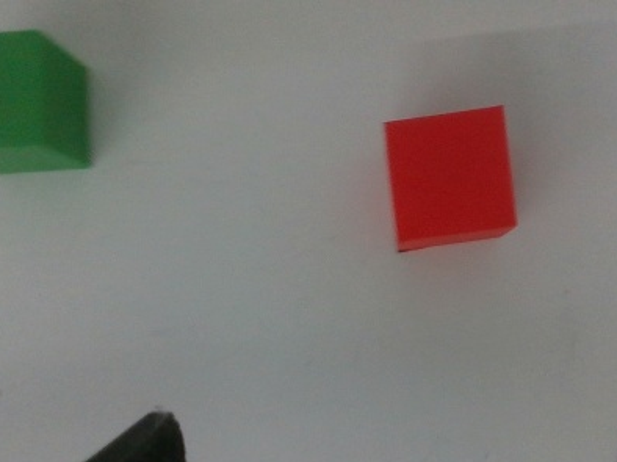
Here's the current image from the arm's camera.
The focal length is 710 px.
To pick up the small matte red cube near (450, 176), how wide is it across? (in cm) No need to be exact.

5 cm

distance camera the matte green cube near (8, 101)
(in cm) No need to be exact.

30 cm

